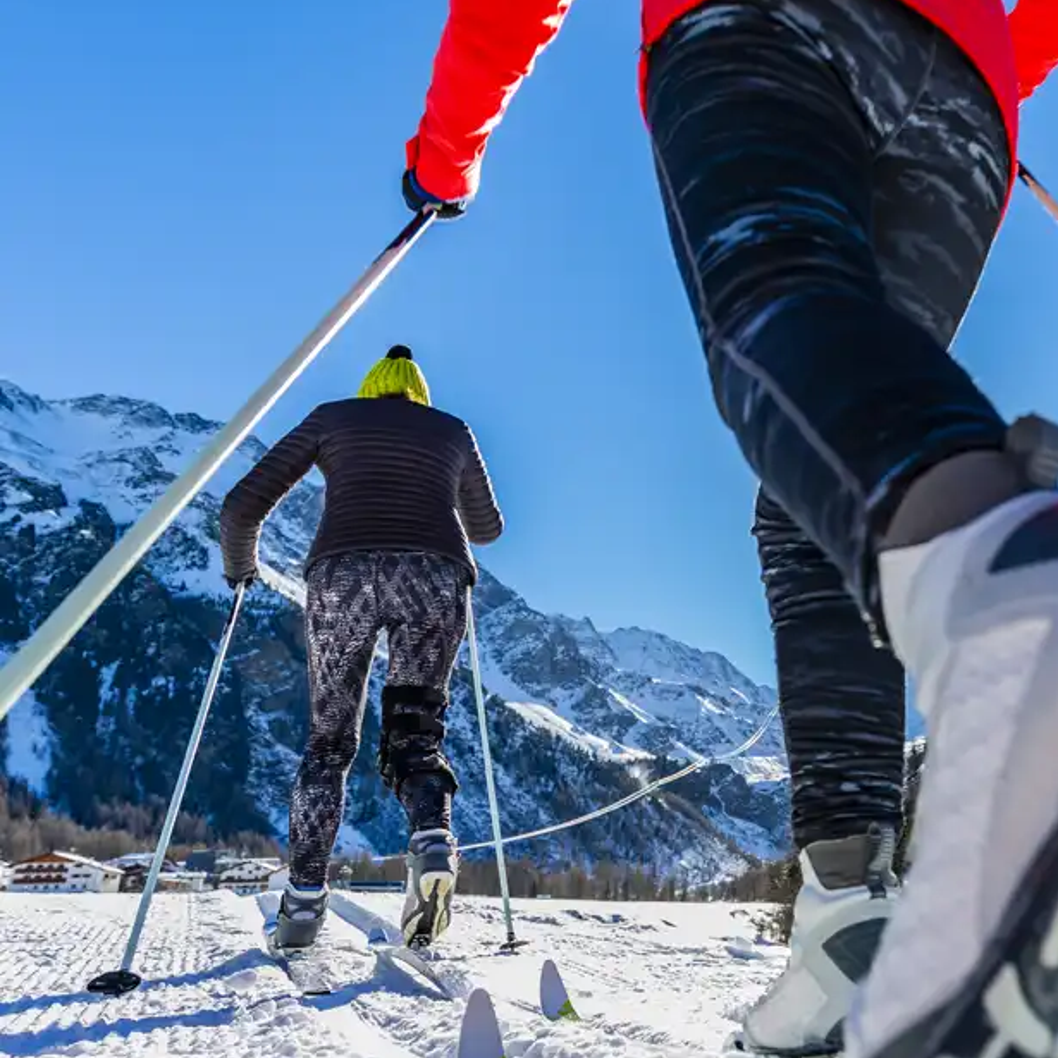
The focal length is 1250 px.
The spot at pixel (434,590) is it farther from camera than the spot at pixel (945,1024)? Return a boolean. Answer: True
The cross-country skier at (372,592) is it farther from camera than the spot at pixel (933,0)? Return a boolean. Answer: True
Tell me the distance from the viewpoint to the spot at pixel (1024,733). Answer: ~2.8 ft.
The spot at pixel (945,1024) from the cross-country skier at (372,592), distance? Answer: ~7.9 ft.
